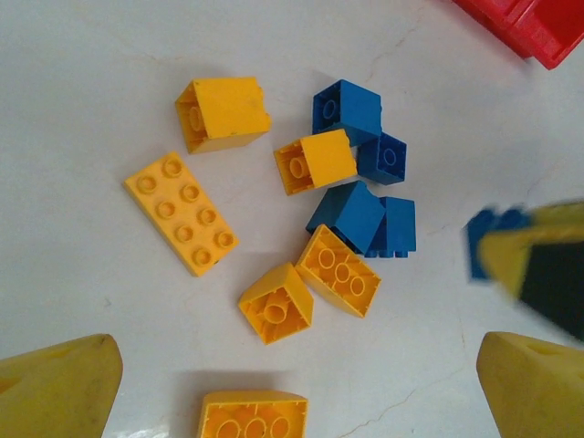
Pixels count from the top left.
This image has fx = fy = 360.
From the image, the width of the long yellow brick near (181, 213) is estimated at 1.3 inches.
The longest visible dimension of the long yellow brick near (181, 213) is 2.5 inches.
